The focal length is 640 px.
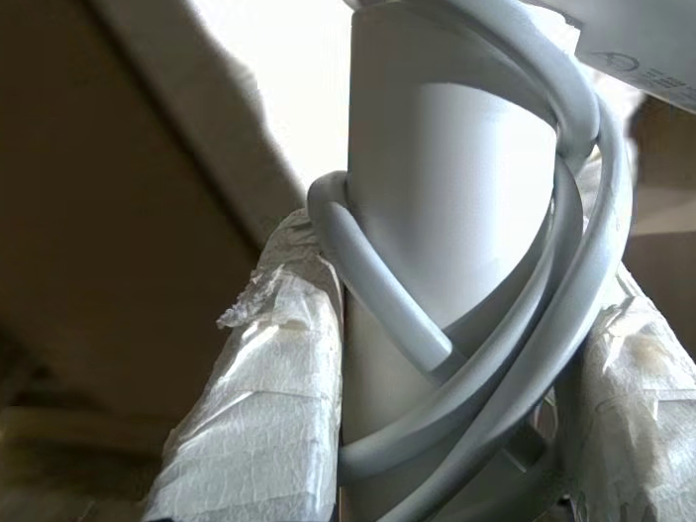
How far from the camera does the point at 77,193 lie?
1.186ft

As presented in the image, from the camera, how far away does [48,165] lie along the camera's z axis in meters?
0.35

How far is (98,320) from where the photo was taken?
0.47 m

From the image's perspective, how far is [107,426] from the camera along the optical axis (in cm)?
60.3

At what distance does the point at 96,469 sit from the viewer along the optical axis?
0.65 meters

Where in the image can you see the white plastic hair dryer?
(464,225)

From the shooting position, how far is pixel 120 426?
602 mm

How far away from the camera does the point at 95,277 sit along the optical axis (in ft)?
1.40

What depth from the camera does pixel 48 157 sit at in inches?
13.58
